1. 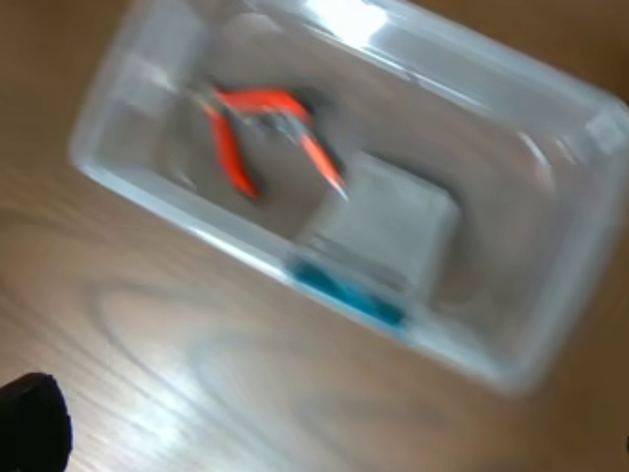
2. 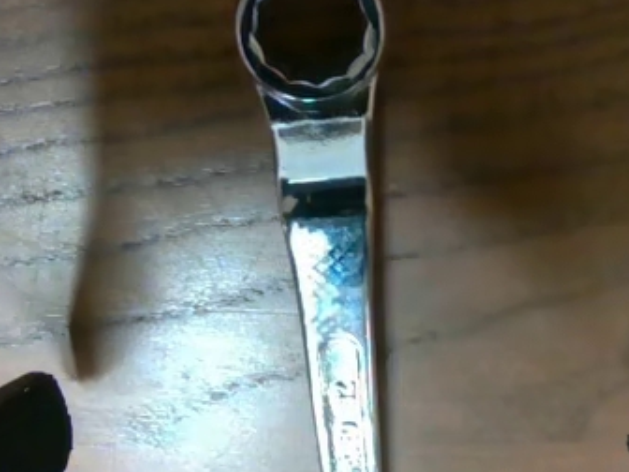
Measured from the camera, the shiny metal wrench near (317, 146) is eight centimetres away.
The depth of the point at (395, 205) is nine centimetres.
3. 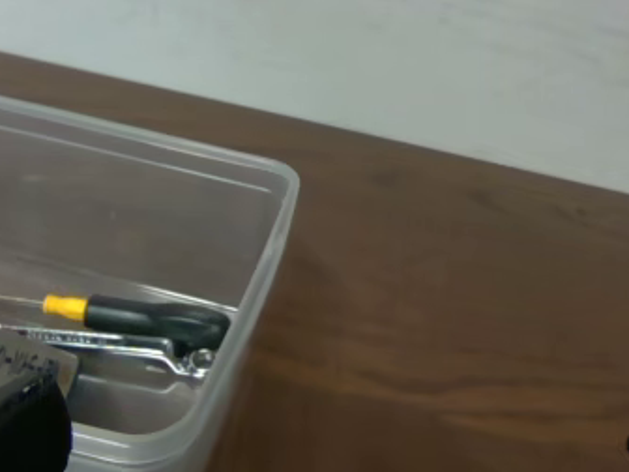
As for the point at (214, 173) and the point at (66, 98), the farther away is the point at (66, 98).
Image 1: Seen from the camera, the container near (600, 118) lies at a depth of thirty-seven centimetres.
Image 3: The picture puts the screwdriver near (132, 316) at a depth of thirty-three centimetres.
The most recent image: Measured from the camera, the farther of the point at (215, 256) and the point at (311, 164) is the point at (311, 164).
